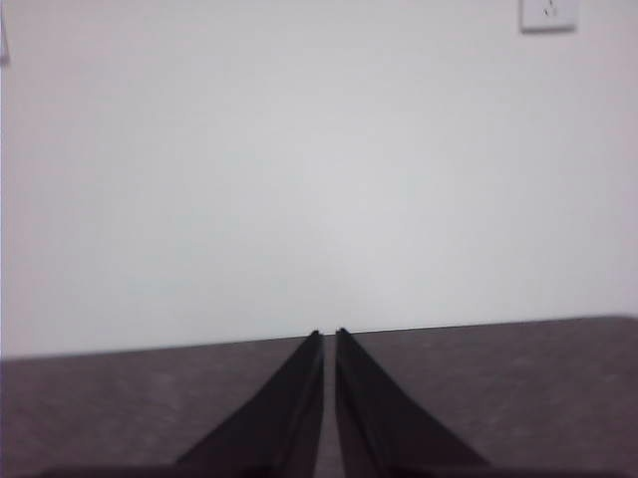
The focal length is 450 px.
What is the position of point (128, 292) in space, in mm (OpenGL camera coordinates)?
(-337, -93, -765)

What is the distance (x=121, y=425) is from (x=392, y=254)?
0.461 metres

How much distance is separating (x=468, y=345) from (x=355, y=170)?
1.069ft

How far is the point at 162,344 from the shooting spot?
2.558 feet

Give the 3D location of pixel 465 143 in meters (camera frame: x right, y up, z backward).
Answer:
(0.223, 0.152, -0.729)

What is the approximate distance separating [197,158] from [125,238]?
182 mm

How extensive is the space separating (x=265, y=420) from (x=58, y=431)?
0.572 m

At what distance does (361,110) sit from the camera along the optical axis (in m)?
0.720

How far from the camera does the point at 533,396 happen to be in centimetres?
53.0

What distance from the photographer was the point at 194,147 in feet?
2.390

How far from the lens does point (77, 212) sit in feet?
2.441

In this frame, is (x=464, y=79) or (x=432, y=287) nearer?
(x=464, y=79)

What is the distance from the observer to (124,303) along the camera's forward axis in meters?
0.768

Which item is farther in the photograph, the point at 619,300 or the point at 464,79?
the point at 619,300

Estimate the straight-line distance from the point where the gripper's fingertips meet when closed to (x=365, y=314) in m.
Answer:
0.662

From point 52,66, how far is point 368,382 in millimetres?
812

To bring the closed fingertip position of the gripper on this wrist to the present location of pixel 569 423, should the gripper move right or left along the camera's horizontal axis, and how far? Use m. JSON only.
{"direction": "right", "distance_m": 0.253}

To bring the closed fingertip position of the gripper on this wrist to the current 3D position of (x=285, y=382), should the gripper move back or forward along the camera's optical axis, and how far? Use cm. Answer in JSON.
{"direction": "back", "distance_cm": 3.2}

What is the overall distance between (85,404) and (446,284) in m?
0.563

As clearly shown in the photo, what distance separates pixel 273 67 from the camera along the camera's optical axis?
27.89 inches

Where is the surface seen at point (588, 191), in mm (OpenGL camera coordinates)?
(428, 75, -740)

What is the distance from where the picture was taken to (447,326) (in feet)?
2.539

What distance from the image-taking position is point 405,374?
606mm

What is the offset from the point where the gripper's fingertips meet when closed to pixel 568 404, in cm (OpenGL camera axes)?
(27.1, -15.9, -38.4)

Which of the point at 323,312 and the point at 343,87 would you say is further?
the point at 323,312
